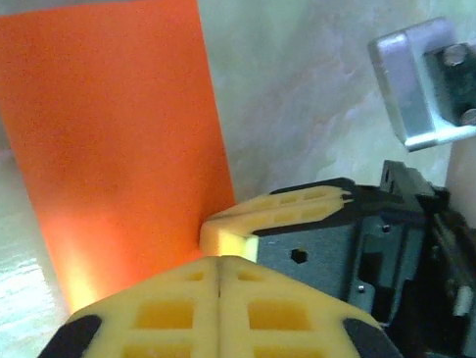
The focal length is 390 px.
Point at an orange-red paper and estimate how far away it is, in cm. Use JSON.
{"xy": [102, 87], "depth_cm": 13.7}
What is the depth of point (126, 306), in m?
0.067
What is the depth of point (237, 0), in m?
0.172
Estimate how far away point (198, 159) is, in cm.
16.8
